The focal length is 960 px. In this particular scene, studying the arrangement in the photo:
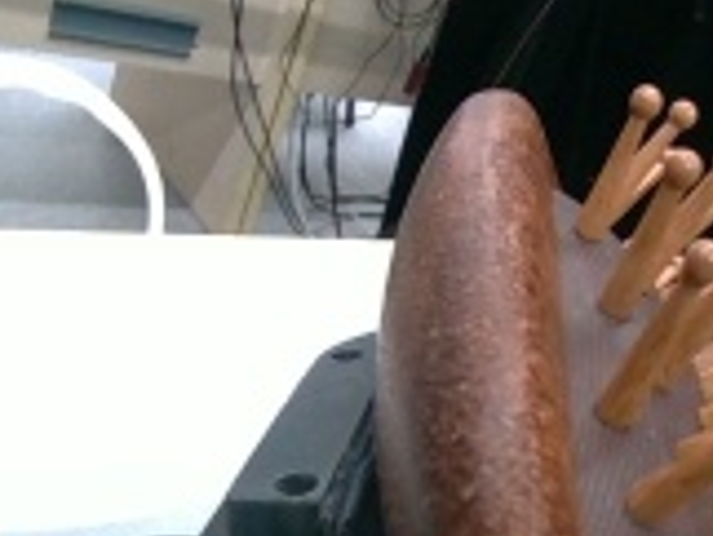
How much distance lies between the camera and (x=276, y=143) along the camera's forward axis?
177.3 centimetres

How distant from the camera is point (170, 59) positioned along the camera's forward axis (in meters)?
1.62

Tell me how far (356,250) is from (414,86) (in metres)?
1.22

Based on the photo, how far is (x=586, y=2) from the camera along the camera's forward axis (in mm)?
1423

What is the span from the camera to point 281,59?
1.68 metres

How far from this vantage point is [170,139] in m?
1.97

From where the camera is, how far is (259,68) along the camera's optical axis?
1681 mm

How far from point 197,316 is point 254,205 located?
1.33 meters

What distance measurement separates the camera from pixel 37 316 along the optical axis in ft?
1.05

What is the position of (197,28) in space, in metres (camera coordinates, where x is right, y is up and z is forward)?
(-0.234, 0.367, 1.600)

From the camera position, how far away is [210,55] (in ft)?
5.37

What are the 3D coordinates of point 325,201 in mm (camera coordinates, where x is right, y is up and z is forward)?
(-49, 125, 1921)

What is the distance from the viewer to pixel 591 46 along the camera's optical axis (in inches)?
57.61

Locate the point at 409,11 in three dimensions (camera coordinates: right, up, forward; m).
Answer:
(0.102, 0.450, 1.745)
